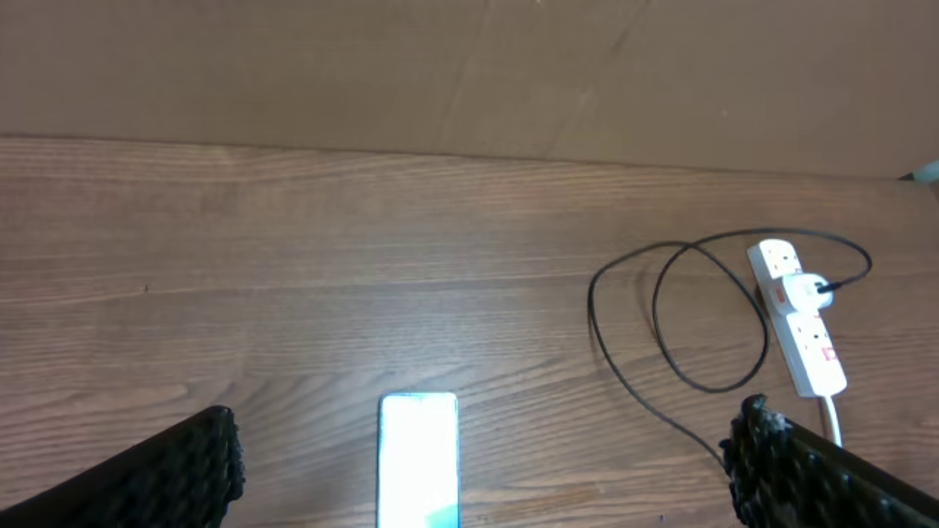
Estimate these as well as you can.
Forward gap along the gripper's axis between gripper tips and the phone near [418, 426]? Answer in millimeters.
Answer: 273 mm
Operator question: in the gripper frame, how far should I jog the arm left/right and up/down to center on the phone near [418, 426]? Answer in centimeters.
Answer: left 5.0 cm and down 26.9 cm
